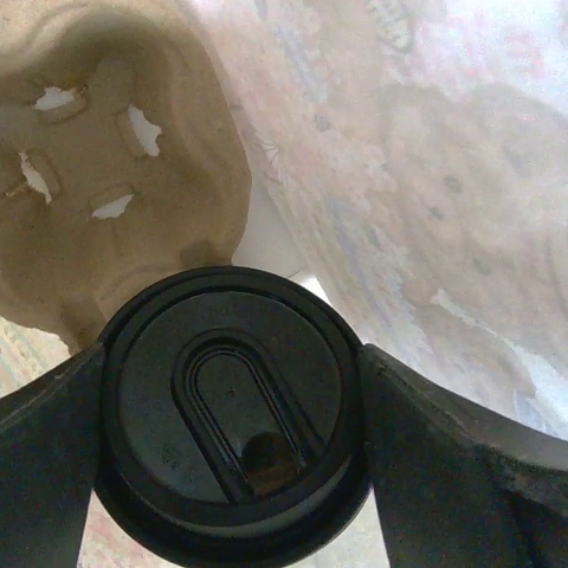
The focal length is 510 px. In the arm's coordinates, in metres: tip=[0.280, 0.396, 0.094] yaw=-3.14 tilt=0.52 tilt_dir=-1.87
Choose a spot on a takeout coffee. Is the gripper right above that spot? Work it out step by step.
Takeout coffee: at (234, 408)
Spot straight below the gripper: (231, 352)
Error right in the picture ~ -0.003 m
Error up in the picture ~ -0.005 m
Picture right, in the arm's axes = (cos(yaw), sin(yaw)) = (cos(-3.14), sin(-3.14)) = (-1.000, -0.002)
Picture up, in the arm's axes = (-sin(yaw), cos(yaw)) = (0.002, -1.000)
Move = error right * picture right + error up * picture up = -0.003 * (-1.000, -0.002) + (-0.005) * (0.002, -1.000) = (0.003, 0.005) m
Goal = tip + move = (0.280, 0.396) + (0.003, 0.005) = (0.283, 0.401) m
Length of the move = sqrt(0.003**2 + 0.005**2) = 0.006 m
Lined up (within 0.02 m)? 0.006 < 0.02, so yes
